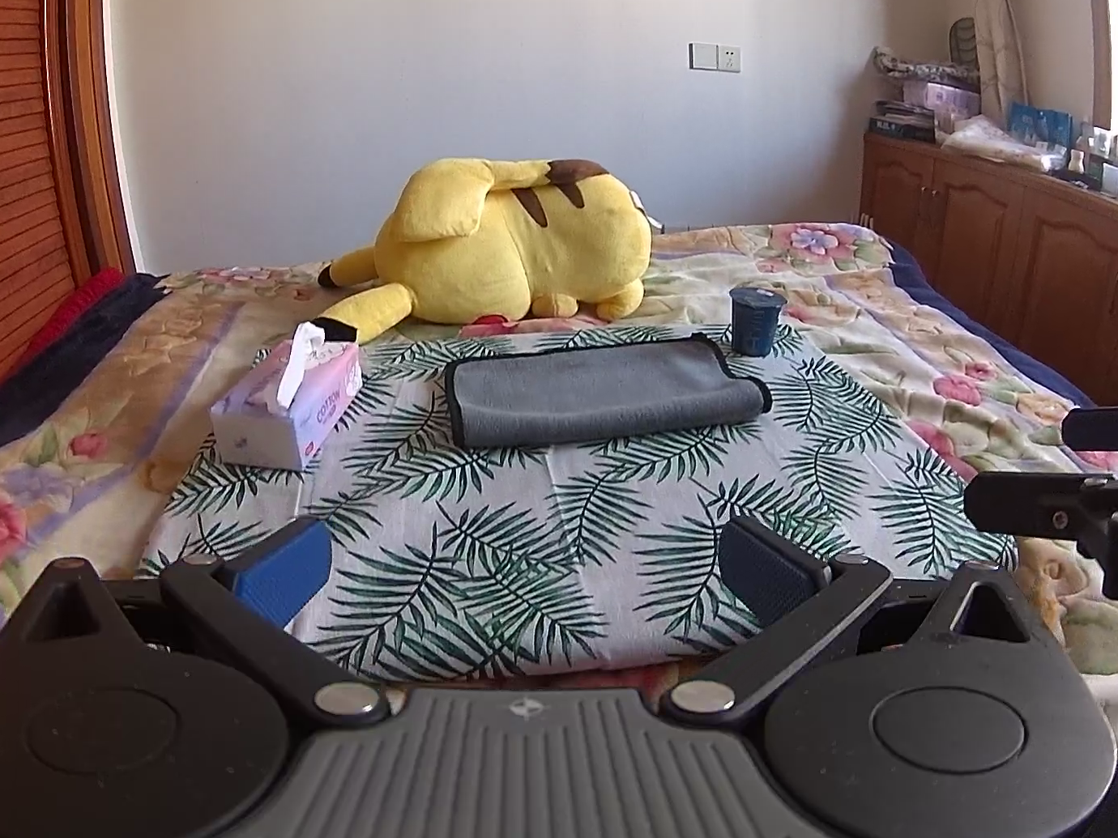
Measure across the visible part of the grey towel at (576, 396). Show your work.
Actual size ≈ 28.5 cm
Opposite edges: (448, 409), (754, 378)
Size in pixels = √((754 - 448)² + (409 - 378)²) = 308 px
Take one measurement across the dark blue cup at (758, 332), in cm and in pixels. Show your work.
Actual size ≈ 8.0 cm
Opposite edges: (758, 287), (758, 357)
Size in pixels = 357 - 287 = 70 px
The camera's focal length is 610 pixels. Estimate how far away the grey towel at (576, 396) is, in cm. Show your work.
Distance = focal length × actual size / size in pixels = 610 × 28.5 / 308 = 56.4 cm
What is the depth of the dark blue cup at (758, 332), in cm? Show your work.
Distance = focal length × actual size / size in pixels = 610 × 8.0 / 70 = 69.7 cm
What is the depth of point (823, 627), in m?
0.072
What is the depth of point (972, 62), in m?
1.408
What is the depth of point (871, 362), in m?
0.683
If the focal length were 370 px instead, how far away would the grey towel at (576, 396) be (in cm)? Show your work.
Distance = focal length × actual size / size in pixels = 370 × 28.5 / 308 = 34.2 cm
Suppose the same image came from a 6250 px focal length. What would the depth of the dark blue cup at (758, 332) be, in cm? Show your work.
Distance = focal length × actual size / size in pixels = 6250 × 8.0 / 70 = 714.3 cm
